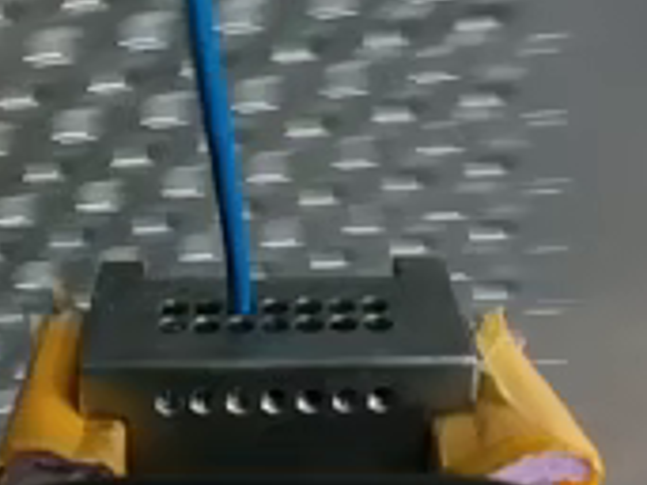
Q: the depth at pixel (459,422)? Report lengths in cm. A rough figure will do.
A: The camera is 12 cm from pixel (459,422).
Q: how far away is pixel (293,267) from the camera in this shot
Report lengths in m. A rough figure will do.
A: Approximately 0.28 m.
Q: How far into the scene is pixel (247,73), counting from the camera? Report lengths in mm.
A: 241 mm or so.
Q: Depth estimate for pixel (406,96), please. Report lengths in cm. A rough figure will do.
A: I'd say 25 cm.
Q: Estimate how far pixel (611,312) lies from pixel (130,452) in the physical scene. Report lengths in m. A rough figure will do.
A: About 0.20 m.
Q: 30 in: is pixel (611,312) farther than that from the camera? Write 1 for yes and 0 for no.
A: 0
